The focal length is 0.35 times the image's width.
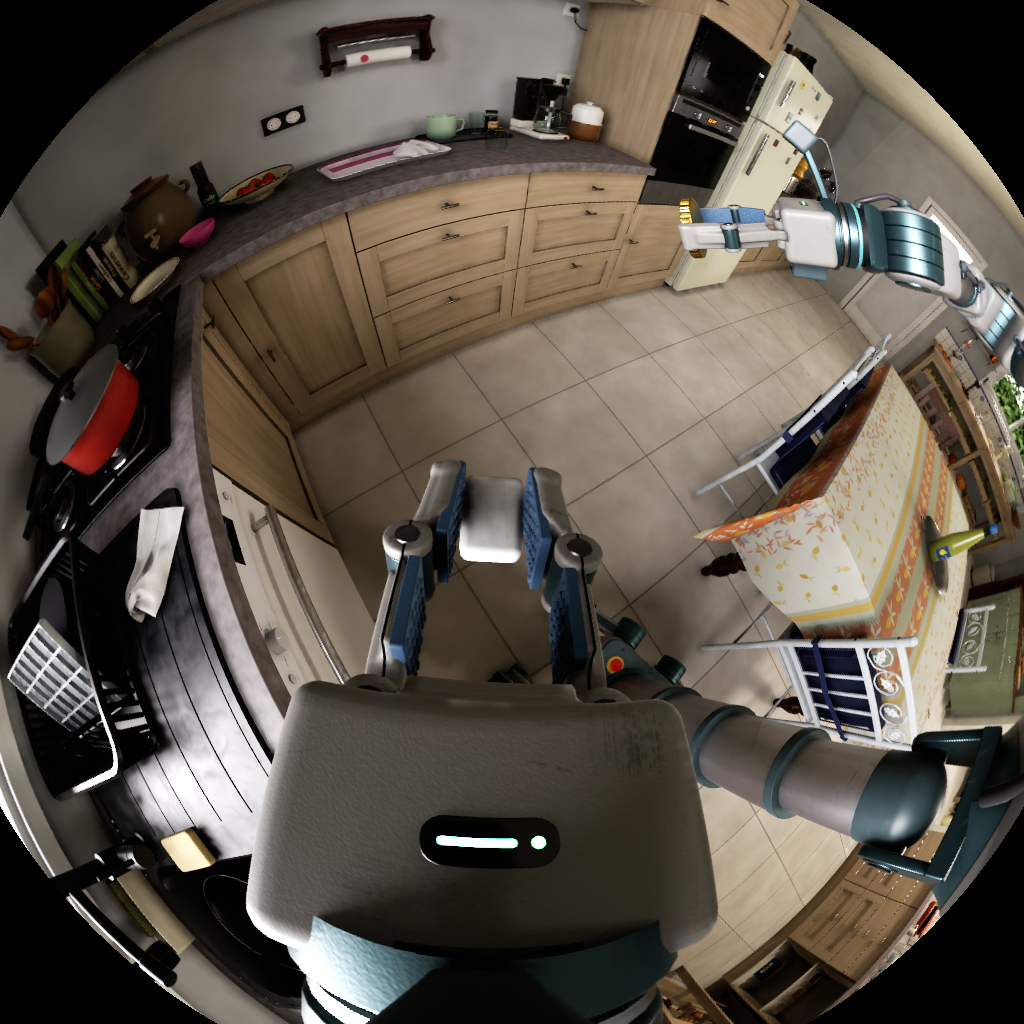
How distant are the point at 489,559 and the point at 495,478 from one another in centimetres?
3.4

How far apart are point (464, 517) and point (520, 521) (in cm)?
2.3

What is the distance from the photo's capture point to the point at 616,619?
1.250 meters

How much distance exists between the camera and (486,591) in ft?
4.077

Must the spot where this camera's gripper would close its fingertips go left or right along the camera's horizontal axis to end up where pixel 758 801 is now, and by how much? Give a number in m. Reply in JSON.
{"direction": "right", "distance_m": 0.303}

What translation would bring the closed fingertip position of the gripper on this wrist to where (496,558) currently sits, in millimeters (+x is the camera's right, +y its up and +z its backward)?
(1, -20, -8)

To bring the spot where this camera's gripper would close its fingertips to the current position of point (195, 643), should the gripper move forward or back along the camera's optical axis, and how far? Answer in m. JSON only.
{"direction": "forward", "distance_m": 0.151}

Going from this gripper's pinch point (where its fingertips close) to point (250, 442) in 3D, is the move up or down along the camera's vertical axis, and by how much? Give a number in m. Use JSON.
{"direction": "up", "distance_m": 0.184}

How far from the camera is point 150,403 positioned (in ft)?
1.240

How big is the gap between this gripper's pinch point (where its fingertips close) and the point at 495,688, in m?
0.084

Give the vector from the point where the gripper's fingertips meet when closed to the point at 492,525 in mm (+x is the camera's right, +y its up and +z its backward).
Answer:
(-1, -6, -8)

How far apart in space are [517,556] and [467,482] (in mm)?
38

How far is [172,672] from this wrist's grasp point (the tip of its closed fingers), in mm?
486

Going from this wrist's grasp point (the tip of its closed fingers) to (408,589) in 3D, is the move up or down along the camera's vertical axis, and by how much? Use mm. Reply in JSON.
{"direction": "down", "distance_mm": 20}

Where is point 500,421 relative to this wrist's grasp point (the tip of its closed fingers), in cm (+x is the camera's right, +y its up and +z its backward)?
(-4.1, 37.8, -132.2)

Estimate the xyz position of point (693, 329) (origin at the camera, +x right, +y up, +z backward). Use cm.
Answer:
(112.7, 113.3, -181.2)

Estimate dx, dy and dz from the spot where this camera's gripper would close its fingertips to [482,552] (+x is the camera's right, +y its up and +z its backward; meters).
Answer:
(-0.005, -0.017, -0.005)

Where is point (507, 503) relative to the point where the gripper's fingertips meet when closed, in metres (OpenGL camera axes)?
(0.005, 0.003, -0.012)

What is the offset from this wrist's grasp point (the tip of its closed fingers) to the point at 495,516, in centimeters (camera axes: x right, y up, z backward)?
(0.0, -0.3, -1.0)

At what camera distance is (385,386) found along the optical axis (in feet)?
4.818
